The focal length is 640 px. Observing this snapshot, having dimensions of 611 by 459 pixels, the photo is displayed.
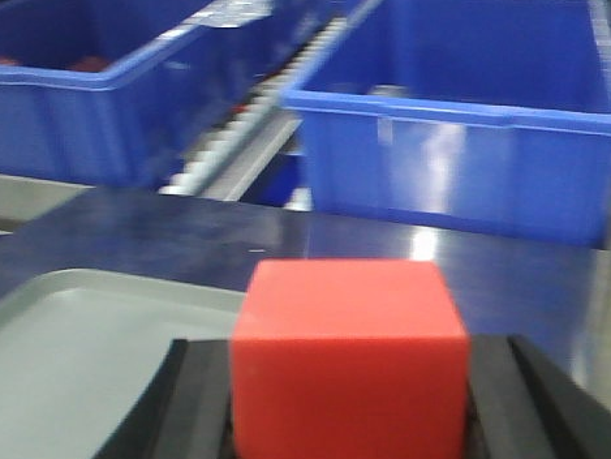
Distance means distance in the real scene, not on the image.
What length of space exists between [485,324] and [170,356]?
0.45m

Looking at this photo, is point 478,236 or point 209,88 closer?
point 478,236

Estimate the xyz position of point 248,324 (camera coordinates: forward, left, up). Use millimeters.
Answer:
(91, 8, -13)

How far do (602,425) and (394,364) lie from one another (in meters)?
0.03

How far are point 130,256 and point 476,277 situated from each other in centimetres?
32.5

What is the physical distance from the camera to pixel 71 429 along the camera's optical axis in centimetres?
42.3

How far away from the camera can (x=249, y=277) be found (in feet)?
1.93

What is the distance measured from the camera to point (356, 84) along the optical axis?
895 mm

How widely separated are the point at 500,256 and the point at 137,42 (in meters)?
0.81

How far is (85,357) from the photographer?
0.48 meters

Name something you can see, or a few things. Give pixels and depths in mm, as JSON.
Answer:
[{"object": "red block", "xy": [349, 360], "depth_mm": 88}, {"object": "grey tray", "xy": [48, 386], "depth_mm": 458}, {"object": "counter", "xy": [477, 269], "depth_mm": 589}]

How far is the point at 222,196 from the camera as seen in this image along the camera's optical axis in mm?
784

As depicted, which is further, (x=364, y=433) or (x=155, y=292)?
(x=155, y=292)

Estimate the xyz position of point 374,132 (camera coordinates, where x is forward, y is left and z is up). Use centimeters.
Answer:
(64.9, -7.1, 9.9)

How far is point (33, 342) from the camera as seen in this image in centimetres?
50.4

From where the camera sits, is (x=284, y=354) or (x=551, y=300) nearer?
(x=284, y=354)

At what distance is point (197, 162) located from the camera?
2.825ft

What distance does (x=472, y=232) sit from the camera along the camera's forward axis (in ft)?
2.14
